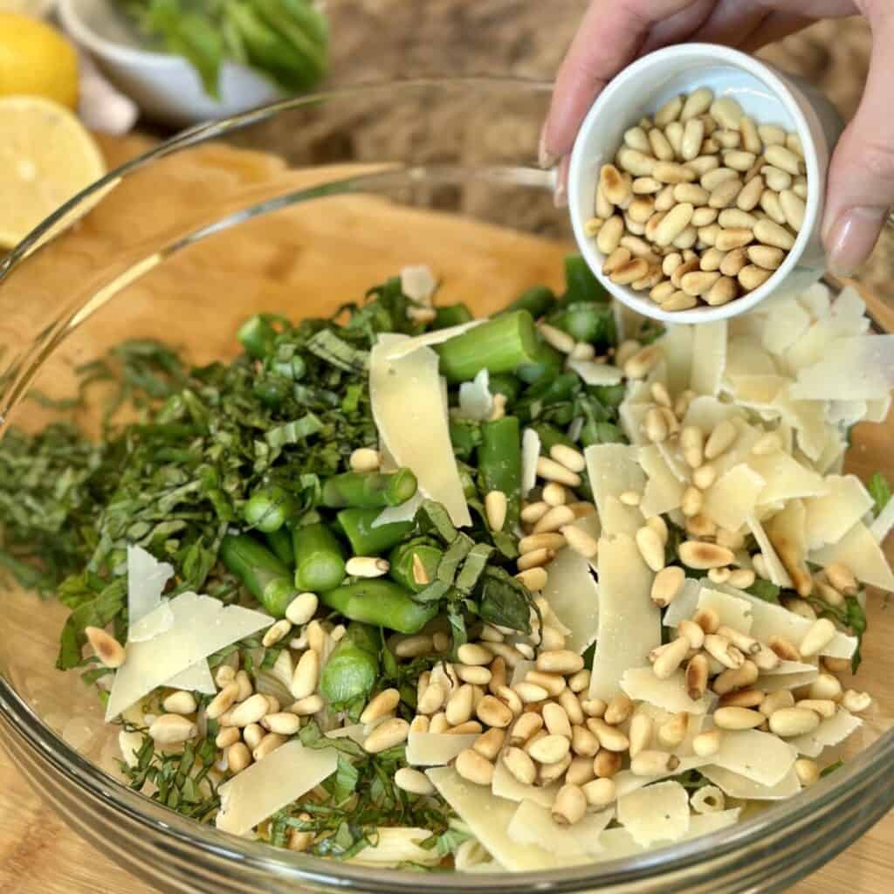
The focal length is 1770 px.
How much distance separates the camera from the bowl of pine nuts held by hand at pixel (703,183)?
43.6 centimeters from the camera.
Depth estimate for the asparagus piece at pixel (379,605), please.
It's 42.1 centimeters away.
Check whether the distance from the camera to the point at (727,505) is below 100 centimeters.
Yes
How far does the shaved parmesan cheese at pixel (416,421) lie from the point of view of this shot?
The camera is 44.8 centimeters from the shaved parmesan cheese at pixel (416,421).
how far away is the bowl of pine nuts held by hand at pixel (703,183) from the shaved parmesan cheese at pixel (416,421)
It's about 9.2 centimeters.
